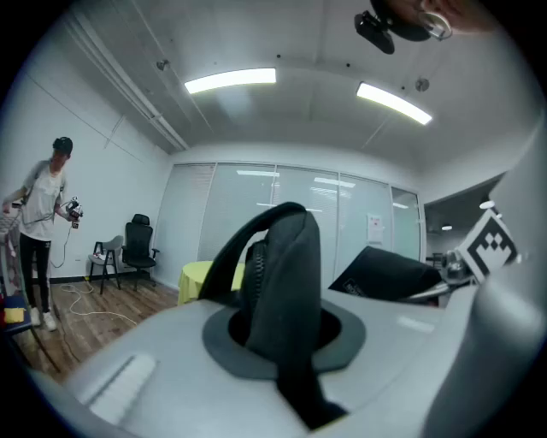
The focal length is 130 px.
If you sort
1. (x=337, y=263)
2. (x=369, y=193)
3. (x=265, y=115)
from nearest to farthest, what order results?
(x=337, y=263), (x=369, y=193), (x=265, y=115)

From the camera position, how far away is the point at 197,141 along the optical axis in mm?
2402

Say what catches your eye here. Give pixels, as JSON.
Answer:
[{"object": "person", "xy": [44, 231]}]

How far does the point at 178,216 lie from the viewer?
81.84 inches

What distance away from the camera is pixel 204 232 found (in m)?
2.009

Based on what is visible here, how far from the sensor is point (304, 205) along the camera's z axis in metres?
2.095

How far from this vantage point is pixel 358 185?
2.160 m

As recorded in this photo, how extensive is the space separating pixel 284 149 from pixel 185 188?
2053 millimetres

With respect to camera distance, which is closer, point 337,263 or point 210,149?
point 337,263

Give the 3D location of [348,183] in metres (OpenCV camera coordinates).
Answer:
(1.350, -0.652, 2.166)

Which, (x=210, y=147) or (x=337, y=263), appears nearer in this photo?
(x=337, y=263)

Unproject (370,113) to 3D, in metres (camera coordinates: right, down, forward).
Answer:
(1.983, -2.200, 1.870)

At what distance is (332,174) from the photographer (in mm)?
2208

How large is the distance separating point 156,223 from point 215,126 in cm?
249.6

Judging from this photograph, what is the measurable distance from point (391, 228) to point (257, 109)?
3664 millimetres

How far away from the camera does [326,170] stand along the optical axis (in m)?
2.200

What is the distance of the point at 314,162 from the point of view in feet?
7.355

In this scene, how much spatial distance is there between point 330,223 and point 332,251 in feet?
1.517
